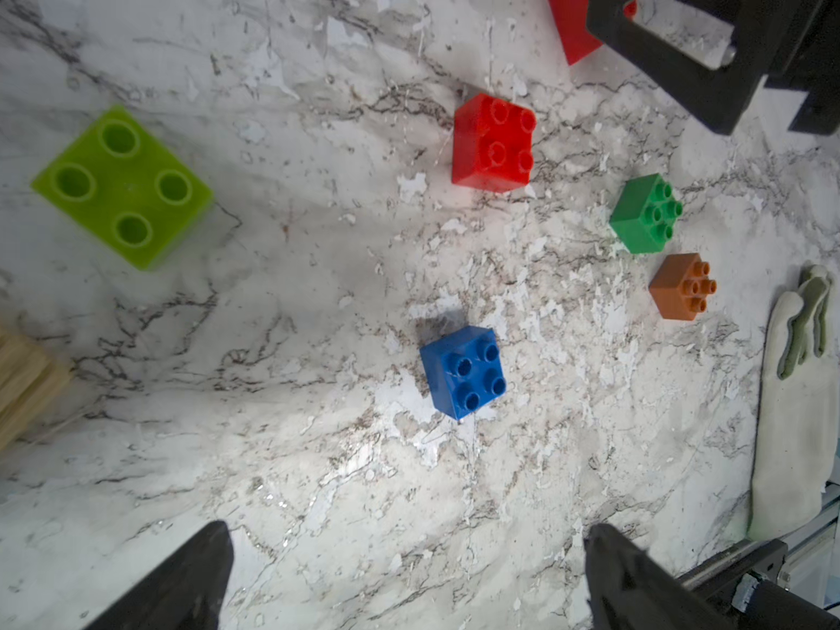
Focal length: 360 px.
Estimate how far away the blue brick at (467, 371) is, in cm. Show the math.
Physical size ≈ 3.6 cm
Edges: (428, 382), (500, 363)
Size in pixels = sqrt((500 - 428)^2 + (382 - 363)^2) = 74 px
Depth = focal length * physical size / size in pixels = 360 * 3.6 / 74 = 17.5 cm
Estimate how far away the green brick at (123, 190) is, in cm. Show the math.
Physical size ≈ 3.1 cm
Edges: (88, 229), (164, 147)
Size in pixels = sqrt((164 - 88)^2 + (229 - 147)^2) = 112 px
Depth = focal length * physical size / size in pixels = 360 * 3.1 / 112 = 10.0 cm
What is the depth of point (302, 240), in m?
0.148
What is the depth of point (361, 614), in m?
0.180
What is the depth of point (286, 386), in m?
0.151
